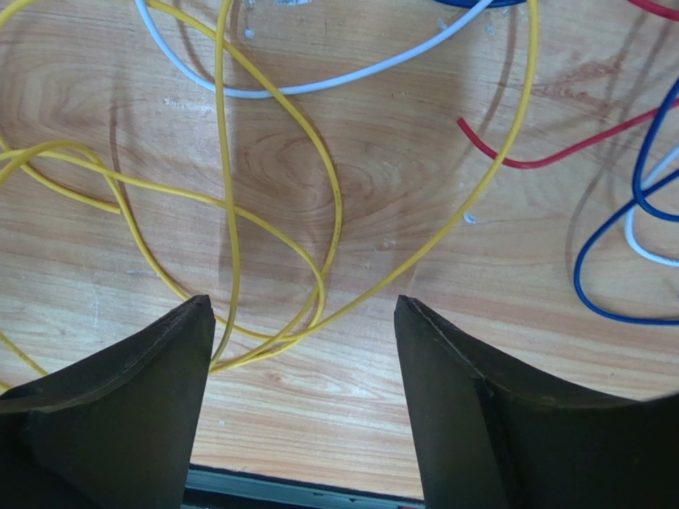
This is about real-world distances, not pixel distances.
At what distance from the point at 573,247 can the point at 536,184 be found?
27mm

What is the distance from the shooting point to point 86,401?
2.52 inches

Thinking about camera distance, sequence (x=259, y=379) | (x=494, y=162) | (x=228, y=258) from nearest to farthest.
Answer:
1. (x=494, y=162)
2. (x=228, y=258)
3. (x=259, y=379)

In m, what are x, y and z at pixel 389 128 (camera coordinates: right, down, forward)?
(0.014, -0.035, 0.128)

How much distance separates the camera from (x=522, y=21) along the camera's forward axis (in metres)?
0.113

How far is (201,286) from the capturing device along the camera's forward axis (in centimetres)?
16.1

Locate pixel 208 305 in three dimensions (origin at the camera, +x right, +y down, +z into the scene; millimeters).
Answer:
(-41, 16, 139)

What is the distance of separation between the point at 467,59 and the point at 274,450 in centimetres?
18.5

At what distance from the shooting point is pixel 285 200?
0.463ft

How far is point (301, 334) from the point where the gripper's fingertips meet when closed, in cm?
2.4

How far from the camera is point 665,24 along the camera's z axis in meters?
0.113

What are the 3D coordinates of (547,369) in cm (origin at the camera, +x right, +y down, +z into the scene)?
(7.9, 4.4, 17.9)

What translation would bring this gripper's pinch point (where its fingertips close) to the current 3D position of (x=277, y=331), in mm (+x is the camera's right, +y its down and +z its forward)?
(-12, 13, 23)

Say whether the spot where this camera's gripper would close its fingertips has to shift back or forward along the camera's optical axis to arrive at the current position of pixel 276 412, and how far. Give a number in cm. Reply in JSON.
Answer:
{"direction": "forward", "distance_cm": 5.0}

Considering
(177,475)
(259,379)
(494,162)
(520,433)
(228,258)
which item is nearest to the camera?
(520,433)

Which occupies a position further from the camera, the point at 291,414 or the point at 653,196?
the point at 291,414

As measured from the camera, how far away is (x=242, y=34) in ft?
0.375

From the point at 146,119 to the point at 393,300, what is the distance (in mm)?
99

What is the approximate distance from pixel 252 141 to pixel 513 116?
7.2 cm

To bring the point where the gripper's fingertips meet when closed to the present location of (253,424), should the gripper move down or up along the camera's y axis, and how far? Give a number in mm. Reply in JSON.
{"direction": "down", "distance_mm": 61}

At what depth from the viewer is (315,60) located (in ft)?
0.387

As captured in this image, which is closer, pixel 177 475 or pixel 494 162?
pixel 177 475

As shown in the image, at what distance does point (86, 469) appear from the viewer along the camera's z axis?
2.48 inches

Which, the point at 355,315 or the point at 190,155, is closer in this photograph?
the point at 190,155

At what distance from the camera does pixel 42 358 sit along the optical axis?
7.29 inches

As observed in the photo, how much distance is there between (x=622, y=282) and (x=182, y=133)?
147 mm
